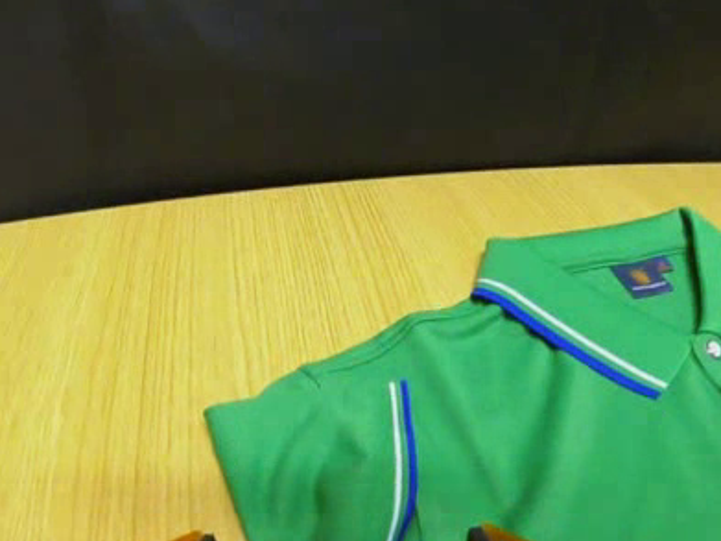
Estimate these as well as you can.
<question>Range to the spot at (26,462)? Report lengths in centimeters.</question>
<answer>The spot at (26,462) sits about 18.3 centimeters away.</answer>
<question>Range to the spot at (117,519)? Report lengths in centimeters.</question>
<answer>The spot at (117,519) sits about 16.7 centimeters away.</answer>
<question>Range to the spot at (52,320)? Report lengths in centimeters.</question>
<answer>The spot at (52,320) sits about 25.1 centimeters away.</answer>
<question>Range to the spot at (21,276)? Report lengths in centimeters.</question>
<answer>The spot at (21,276) sits about 27.9 centimeters away.</answer>
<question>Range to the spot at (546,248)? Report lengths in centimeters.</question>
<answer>The spot at (546,248) sits about 28.4 centimeters away.</answer>
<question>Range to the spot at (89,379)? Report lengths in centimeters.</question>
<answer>The spot at (89,379) sits about 22.2 centimeters away.</answer>
